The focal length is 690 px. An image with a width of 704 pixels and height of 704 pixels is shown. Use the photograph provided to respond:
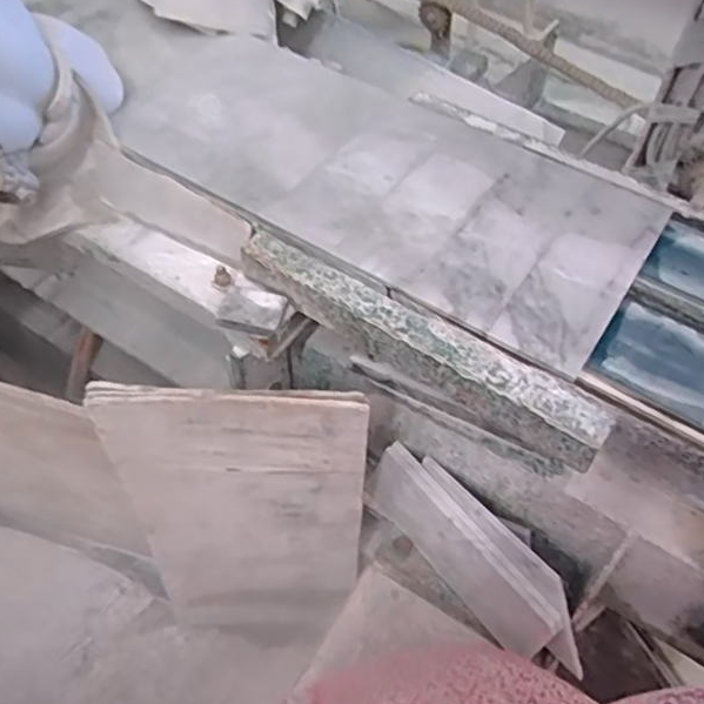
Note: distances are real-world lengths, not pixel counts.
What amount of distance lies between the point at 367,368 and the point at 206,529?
1.128ft

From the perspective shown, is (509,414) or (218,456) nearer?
(509,414)

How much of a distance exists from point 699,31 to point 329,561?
2.819ft

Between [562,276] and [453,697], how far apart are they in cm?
45.6

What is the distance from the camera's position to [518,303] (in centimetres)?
75.3

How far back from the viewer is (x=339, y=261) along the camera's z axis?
0.789 metres

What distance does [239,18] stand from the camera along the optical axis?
40.95 inches

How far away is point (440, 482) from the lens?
89.9 cm

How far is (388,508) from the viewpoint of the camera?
3.199 ft

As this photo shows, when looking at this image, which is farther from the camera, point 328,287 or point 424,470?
point 424,470

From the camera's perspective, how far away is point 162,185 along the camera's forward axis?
85.9 cm

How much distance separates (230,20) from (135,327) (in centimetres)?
51.1

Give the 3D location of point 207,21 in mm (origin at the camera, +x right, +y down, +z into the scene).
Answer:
(-219, -500, 1046)

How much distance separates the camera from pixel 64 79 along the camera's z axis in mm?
854

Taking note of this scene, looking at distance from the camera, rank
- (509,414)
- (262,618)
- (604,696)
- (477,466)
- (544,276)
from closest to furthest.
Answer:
(509,414), (544,276), (477,466), (604,696), (262,618)

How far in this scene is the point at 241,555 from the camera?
3.396 ft

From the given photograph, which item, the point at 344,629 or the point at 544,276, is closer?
the point at 544,276

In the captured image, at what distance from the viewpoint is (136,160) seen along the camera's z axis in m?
0.878

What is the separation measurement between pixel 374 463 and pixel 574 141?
133.3 centimetres

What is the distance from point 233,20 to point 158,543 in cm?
79.4

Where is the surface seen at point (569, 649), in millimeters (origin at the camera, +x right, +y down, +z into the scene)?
(261, 357, 820)

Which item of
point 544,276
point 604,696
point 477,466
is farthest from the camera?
point 604,696

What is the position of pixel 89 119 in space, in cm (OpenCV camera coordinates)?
(-33.4, -29.7, 88.2)
